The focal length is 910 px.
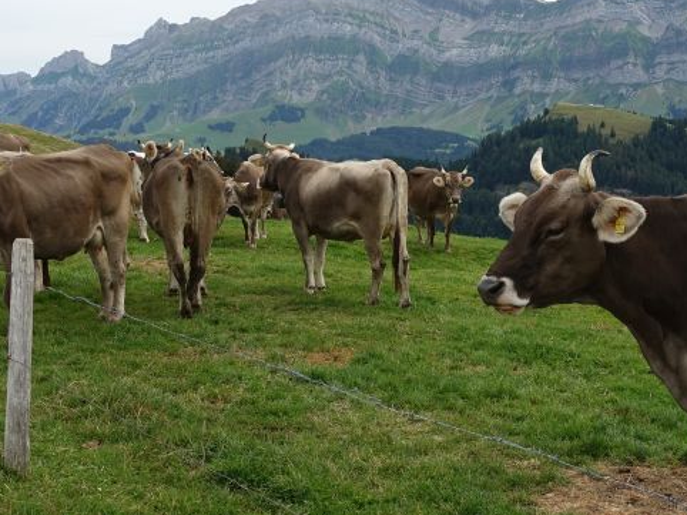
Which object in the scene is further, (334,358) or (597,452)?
(334,358)

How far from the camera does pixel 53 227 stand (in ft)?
56.0

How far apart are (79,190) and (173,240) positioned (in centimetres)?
199

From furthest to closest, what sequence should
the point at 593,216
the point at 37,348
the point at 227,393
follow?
the point at 37,348
the point at 227,393
the point at 593,216

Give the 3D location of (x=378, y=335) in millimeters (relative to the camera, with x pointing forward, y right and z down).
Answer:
(17515, 697, 1476)

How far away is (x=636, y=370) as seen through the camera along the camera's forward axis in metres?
15.4

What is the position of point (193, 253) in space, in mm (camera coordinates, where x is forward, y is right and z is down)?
(18333, -2922, -111)

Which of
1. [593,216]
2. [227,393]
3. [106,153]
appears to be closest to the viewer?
[593,216]

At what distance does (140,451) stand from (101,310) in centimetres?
766

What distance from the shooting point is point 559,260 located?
8.67 metres

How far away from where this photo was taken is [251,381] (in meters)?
13.7

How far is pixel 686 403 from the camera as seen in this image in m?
8.71

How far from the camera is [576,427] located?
12046mm

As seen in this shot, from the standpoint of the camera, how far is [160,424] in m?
11.9

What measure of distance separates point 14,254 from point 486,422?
632 cm

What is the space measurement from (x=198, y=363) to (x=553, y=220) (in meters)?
7.79

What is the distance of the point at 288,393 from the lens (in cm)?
1320

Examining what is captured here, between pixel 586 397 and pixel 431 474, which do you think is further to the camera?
pixel 586 397

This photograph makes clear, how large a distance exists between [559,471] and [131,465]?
485 cm

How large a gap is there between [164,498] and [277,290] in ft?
41.3

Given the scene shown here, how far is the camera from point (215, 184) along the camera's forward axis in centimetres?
1852

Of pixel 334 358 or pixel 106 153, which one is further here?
pixel 106 153

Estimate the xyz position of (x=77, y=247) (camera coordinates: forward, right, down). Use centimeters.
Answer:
(1768, -495, -22)
